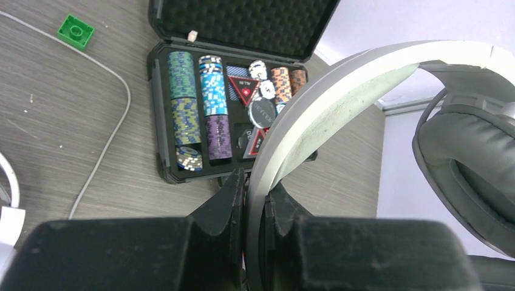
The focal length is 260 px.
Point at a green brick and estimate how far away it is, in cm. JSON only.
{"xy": [76, 30], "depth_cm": 34.5}
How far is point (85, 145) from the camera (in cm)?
35.5
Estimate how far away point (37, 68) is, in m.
0.330
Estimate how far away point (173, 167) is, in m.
0.377
